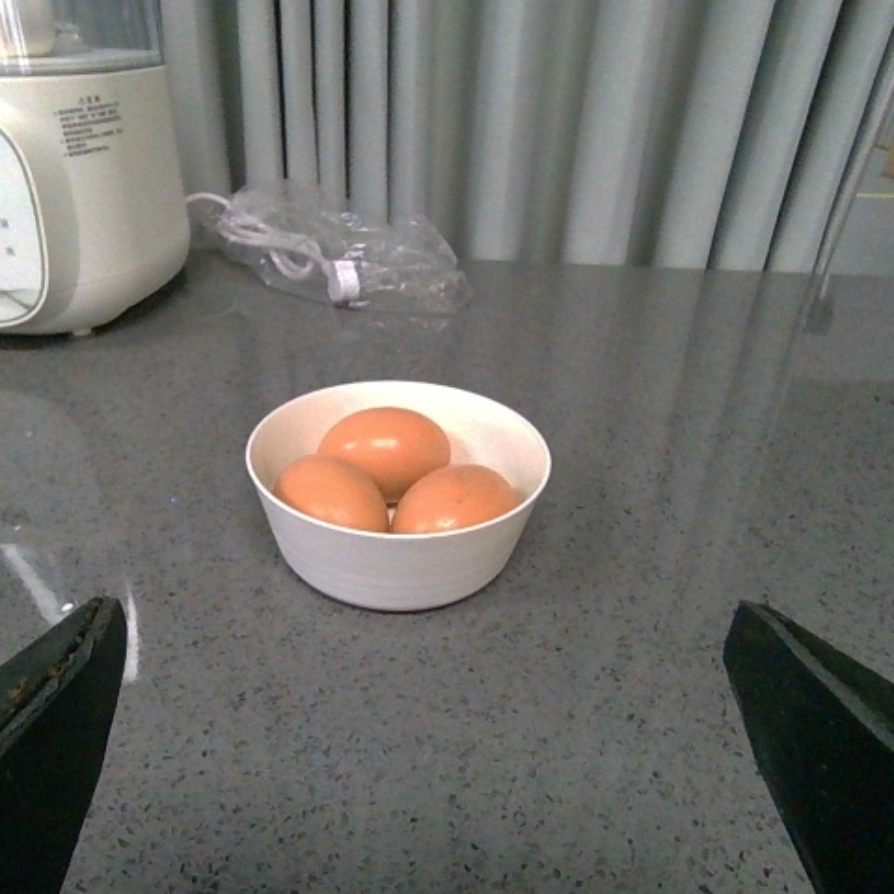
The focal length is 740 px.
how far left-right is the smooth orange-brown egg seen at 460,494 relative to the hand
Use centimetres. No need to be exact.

right 3 cm

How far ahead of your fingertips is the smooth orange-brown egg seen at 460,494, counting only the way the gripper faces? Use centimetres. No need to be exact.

15 cm

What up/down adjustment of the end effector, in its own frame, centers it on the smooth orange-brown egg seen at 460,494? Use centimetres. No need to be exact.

down 8 cm

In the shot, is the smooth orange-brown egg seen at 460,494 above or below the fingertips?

above

